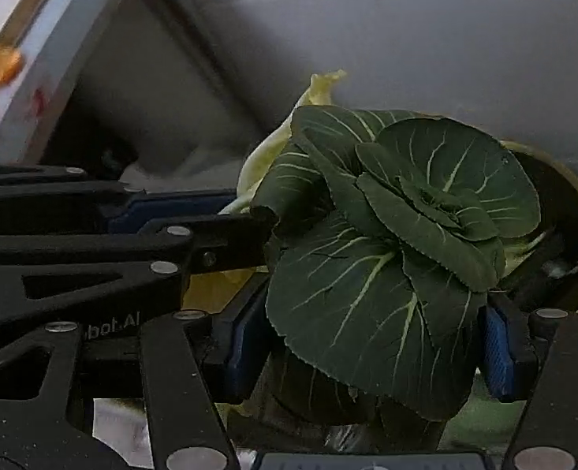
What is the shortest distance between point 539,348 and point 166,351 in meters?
0.061

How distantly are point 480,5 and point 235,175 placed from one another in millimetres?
333

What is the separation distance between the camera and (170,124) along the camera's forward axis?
674 millimetres

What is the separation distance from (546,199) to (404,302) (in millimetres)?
472

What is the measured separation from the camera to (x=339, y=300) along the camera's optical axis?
108 mm

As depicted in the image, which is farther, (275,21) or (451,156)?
(275,21)

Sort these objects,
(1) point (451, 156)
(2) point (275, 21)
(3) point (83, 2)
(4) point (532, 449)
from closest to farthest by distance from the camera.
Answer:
(4) point (532, 449)
(1) point (451, 156)
(3) point (83, 2)
(2) point (275, 21)

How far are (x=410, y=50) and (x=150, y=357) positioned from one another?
421mm

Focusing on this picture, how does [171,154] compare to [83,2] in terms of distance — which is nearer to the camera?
[83,2]

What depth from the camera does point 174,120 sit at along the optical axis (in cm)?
66.1

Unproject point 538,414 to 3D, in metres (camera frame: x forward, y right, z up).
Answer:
(0.066, 0.030, -0.023)

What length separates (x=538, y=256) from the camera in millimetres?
534

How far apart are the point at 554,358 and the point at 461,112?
46.1 centimetres

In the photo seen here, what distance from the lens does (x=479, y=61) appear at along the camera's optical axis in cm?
44.0

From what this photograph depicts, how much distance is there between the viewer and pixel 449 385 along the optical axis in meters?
0.106

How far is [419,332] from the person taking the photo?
107mm

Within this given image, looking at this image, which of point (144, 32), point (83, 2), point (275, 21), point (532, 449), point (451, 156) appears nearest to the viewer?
point (532, 449)

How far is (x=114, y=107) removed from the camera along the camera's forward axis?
68.5cm

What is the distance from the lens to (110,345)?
0.095 m

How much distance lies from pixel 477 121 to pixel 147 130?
0.396 metres

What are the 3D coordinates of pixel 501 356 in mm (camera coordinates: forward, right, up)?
(97, 36, -22)

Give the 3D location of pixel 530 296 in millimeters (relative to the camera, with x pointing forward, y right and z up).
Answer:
(515, 221, -62)

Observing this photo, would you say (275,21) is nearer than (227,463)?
No
